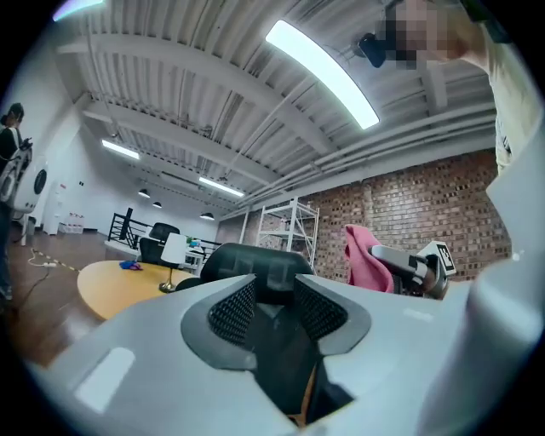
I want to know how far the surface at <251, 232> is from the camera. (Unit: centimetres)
422 cm
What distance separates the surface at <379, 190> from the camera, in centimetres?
150 cm
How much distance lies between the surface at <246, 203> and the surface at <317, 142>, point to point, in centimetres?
363 cm
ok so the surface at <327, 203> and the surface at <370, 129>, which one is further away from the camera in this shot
The surface at <327, 203>
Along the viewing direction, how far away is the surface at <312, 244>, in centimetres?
209 cm
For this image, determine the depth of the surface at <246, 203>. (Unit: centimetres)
481 cm
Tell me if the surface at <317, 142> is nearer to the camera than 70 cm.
No
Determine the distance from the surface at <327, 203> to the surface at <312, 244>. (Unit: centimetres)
78 cm
